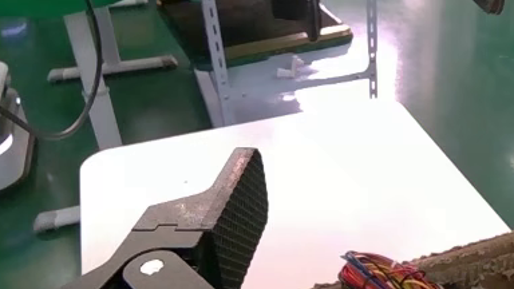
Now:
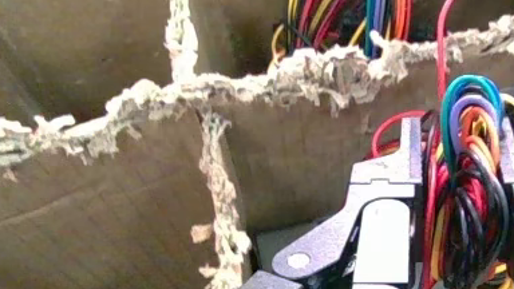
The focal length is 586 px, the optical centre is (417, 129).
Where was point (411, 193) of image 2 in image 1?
out of view
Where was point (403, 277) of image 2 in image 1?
out of view
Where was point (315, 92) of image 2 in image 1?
out of view
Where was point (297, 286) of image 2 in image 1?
on the gripper
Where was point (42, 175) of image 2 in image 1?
out of view
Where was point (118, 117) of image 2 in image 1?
out of view
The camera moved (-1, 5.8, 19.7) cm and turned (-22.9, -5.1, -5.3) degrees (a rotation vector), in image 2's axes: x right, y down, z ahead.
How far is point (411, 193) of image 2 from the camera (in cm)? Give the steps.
Match in image 1: out of view, so can't triangulate
Estimated depth ≈ 11.6 cm
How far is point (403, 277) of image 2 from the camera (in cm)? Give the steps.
Match in image 1: out of view, so can't triangulate
Estimated depth ≈ 9.1 cm
